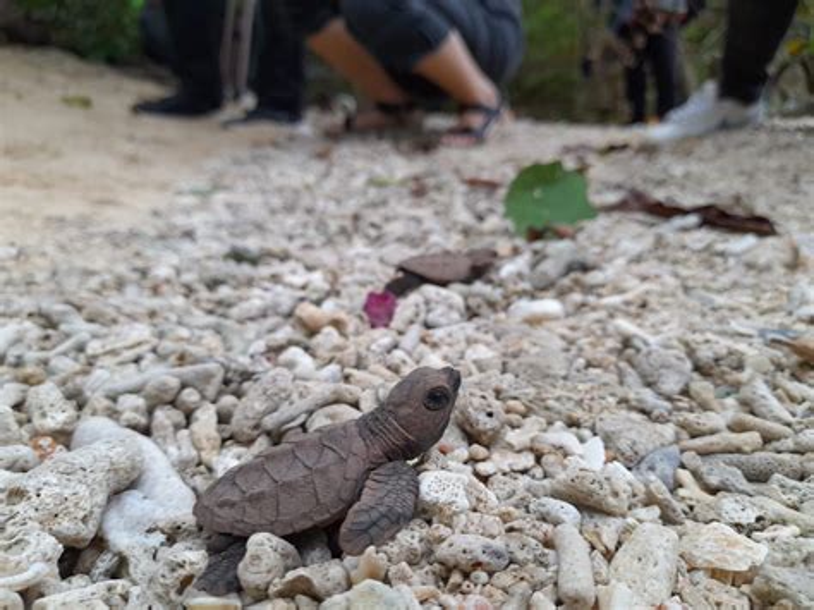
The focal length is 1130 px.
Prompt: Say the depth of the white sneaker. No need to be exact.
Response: 2.2 m from the camera.

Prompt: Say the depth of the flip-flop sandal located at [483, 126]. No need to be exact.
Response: 2.5 m from the camera.

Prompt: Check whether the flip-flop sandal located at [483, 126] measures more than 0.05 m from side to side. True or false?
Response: True

